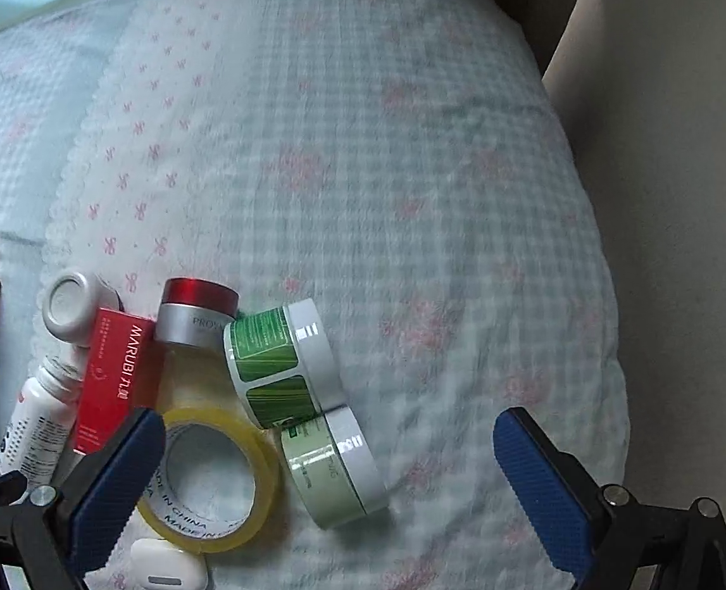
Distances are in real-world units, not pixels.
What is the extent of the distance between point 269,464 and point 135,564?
0.463 feet

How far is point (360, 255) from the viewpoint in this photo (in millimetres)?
286

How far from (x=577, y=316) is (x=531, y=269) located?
0.058 metres

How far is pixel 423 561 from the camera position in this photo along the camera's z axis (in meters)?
0.224

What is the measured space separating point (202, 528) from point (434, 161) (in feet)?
1.104

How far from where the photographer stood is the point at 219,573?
0.684 feet

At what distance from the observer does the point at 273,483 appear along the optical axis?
0.208m

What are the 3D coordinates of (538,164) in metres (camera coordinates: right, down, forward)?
(0.175, -0.127, 0.341)

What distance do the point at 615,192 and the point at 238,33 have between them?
534mm

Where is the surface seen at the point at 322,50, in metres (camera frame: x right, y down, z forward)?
(-0.036, -0.254, 0.344)

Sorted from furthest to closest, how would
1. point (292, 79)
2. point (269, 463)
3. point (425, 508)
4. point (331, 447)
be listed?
1. point (292, 79)
2. point (425, 508)
3. point (269, 463)
4. point (331, 447)

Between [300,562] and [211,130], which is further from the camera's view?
[211,130]

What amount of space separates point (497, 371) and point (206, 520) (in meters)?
0.235

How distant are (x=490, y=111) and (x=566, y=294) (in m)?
0.193

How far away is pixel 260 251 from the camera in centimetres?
28.0

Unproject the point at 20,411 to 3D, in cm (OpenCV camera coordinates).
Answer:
(-24.6, 8.5, 19.0)

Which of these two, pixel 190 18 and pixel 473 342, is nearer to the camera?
pixel 473 342

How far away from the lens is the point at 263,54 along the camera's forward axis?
337mm

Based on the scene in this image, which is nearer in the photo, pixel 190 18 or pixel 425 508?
pixel 425 508

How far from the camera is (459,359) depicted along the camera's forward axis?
0.882 feet

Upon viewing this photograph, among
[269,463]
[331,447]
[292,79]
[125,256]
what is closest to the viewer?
[331,447]

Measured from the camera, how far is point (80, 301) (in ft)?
0.703

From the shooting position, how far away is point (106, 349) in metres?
0.214
